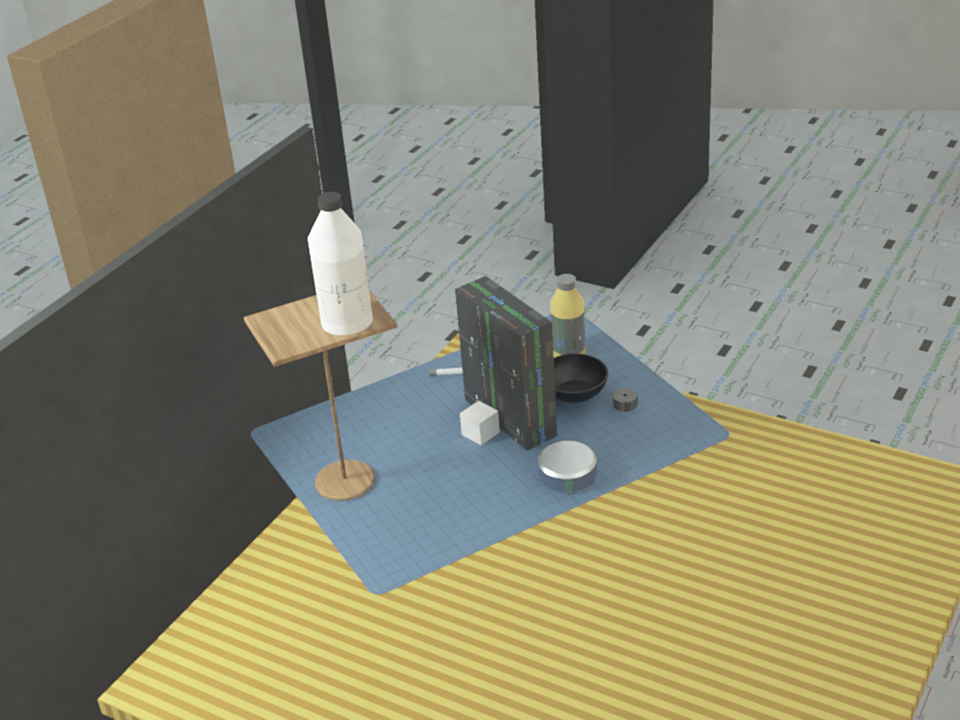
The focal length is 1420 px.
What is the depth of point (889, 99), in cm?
503.9
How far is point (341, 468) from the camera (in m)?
2.071
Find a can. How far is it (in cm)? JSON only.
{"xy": [567, 467], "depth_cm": 202.7}
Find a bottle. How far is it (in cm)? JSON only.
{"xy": [339, 269], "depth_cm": 183.2}
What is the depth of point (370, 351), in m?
4.027
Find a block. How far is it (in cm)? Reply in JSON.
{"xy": [479, 422], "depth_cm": 211.8}
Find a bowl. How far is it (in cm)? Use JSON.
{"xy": [578, 377], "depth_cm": 225.3}
